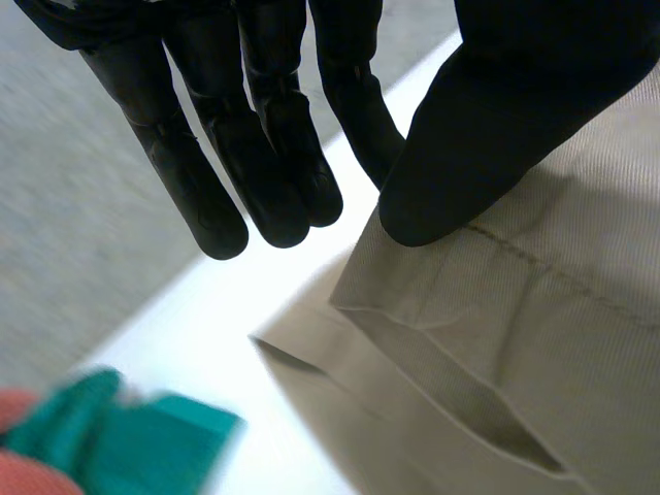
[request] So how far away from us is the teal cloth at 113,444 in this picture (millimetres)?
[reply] 263 millimetres
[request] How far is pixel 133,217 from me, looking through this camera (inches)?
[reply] 22.9 inches
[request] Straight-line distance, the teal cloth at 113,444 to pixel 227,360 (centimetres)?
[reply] 10.6 centimetres
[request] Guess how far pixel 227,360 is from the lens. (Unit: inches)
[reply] 13.7 inches
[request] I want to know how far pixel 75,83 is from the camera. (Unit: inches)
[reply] 20.5 inches
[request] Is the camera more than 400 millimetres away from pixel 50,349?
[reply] yes
